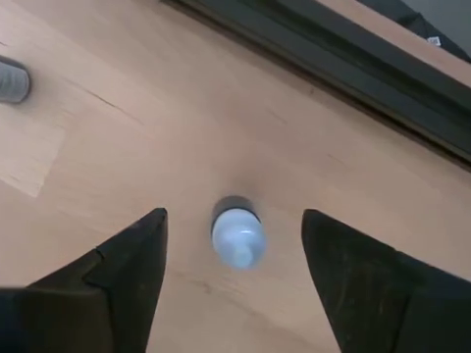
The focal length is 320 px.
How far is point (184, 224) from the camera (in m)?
0.139
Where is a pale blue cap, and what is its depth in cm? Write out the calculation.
Pixel: (237, 235)
Endpoints: (211, 237), (265, 237)
Apparent size = 265 - 211 = 54 px
True size: about 1.8 cm
Distance = focal length * true size / apparent size = 320 * 1.8 / 54 = 10.7 cm
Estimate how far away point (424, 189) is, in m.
0.136
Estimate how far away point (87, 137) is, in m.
0.135
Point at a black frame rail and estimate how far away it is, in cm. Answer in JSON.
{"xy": [356, 68], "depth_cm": 11.7}
